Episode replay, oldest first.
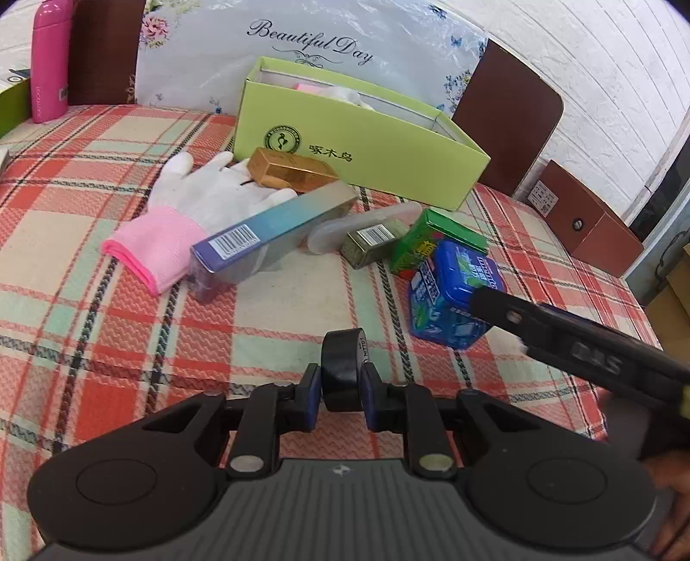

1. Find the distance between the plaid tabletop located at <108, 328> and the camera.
15.0 centimeters
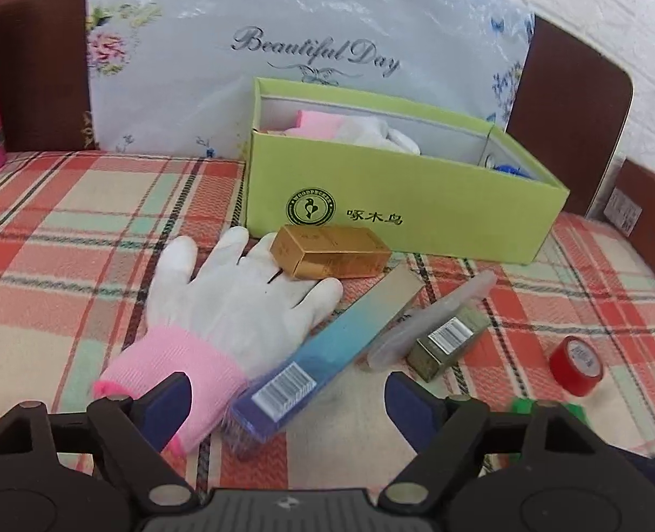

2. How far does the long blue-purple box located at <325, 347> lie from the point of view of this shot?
19.2 centimeters
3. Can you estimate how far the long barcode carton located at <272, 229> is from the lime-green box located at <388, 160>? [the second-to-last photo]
18.4 centimeters
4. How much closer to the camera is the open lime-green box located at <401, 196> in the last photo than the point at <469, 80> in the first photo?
8.9 centimeters
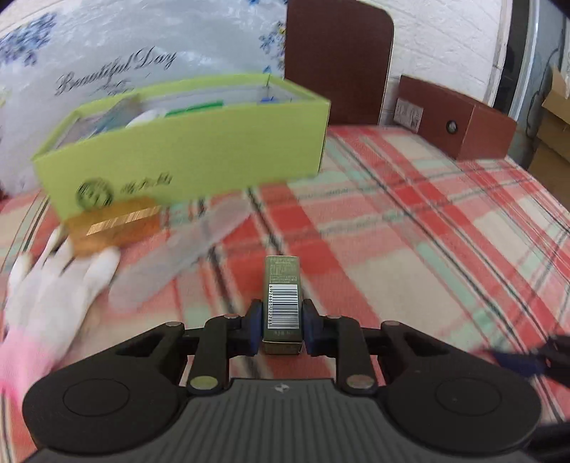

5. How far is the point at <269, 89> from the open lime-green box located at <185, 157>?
19.8 centimeters
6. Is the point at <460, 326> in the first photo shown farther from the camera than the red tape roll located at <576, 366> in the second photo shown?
nope
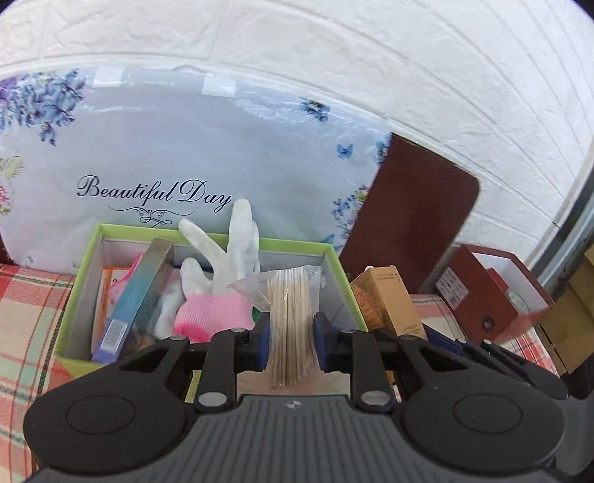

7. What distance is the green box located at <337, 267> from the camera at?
31.9 centimeters
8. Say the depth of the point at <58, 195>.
21.5 centimeters
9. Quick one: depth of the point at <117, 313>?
19.0 centimeters
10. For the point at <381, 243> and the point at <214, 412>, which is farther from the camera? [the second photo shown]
the point at <381, 243>
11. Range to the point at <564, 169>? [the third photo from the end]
48.5 centimeters
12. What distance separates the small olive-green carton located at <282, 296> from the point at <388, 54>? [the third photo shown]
47.2 centimeters
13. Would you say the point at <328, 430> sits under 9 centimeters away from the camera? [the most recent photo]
yep
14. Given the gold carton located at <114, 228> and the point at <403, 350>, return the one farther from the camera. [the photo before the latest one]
the gold carton located at <114, 228>
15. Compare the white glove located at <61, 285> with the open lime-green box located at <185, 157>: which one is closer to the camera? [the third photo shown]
the white glove
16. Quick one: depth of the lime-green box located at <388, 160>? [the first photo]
31.7 centimeters
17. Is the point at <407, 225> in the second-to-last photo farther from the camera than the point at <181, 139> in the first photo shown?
nope
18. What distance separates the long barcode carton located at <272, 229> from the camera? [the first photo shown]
19.5 centimeters
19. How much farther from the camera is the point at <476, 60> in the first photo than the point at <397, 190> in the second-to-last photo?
6.5 centimeters
